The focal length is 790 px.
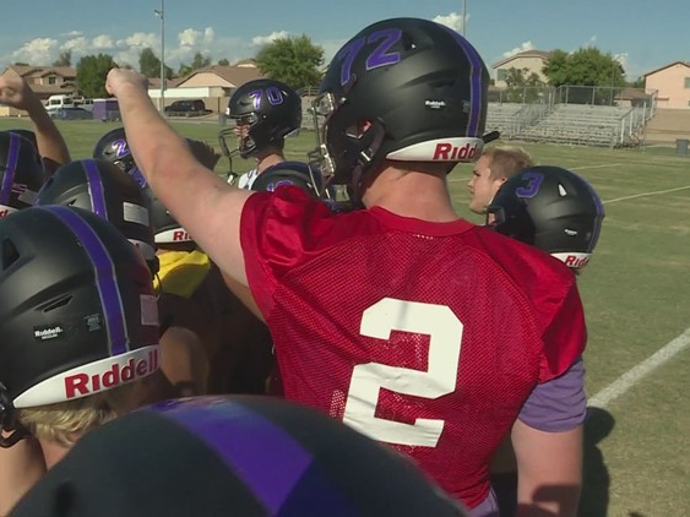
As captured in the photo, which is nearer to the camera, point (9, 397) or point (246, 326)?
point (9, 397)

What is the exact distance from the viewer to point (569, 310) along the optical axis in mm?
1991

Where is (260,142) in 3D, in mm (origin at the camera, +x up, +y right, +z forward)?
(1031, -753, 6998)

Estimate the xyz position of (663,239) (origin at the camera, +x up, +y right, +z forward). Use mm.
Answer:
(364, 6095, 15258)

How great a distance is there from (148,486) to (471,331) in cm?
117

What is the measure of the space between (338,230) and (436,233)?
0.25 m

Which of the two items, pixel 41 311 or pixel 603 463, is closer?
pixel 41 311

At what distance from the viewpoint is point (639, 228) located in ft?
53.8

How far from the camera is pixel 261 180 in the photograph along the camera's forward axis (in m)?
4.63

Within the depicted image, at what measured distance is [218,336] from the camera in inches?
137

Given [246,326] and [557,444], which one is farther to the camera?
[246,326]

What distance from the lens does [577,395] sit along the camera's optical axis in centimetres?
203

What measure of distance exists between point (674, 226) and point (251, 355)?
49.3ft

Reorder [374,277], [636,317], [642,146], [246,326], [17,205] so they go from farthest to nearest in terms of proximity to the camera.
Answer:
1. [642,146]
2. [636,317]
3. [17,205]
4. [246,326]
5. [374,277]

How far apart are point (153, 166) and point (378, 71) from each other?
69 cm

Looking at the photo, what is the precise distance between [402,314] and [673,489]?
4.38 meters

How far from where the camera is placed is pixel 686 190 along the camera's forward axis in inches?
933

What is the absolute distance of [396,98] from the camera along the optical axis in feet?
7.32

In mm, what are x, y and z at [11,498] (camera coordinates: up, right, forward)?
(-718, -999, 2335)

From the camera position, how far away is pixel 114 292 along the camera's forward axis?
7.22 ft

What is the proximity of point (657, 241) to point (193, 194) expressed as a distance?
1429 centimetres

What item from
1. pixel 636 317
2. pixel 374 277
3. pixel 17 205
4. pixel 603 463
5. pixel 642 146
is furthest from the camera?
pixel 642 146

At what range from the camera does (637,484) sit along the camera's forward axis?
556cm
